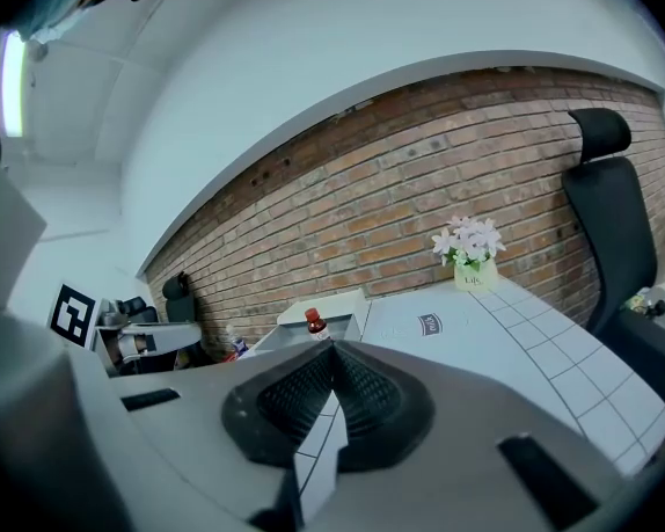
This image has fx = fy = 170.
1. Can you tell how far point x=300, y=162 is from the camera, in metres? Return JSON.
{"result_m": 0.626}
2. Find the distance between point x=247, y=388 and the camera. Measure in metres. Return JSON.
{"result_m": 0.055}
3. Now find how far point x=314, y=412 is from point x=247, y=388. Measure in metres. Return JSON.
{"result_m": 0.055}
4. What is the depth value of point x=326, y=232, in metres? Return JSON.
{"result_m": 0.652}
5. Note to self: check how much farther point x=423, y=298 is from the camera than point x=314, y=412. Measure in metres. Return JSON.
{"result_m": 0.413}
